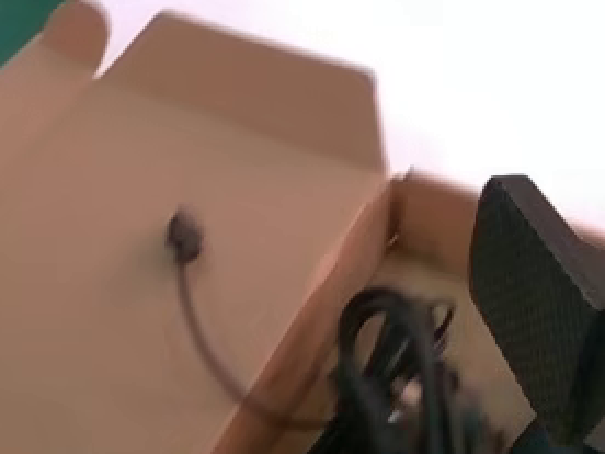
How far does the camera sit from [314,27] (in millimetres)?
651

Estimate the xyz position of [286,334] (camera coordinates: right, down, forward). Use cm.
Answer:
(-0.9, 4.4, 41.1)

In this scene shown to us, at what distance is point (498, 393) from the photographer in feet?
1.511

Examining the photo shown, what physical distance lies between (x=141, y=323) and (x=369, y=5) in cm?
34.7

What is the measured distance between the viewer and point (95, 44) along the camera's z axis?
52.1cm

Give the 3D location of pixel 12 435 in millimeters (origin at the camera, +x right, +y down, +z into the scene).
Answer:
(-113, 81, 365)

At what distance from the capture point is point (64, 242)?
438 millimetres

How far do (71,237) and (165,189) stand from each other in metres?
0.054

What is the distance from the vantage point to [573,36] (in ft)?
2.165

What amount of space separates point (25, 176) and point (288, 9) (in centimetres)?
26.6

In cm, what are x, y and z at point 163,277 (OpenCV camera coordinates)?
(-6.3, 2.2, 42.7)

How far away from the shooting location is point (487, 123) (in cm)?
59.5

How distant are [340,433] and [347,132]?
0.153 m

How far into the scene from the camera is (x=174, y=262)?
17.05 inches

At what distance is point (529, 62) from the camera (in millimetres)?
638

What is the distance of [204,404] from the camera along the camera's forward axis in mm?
383

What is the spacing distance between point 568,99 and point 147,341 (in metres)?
0.335
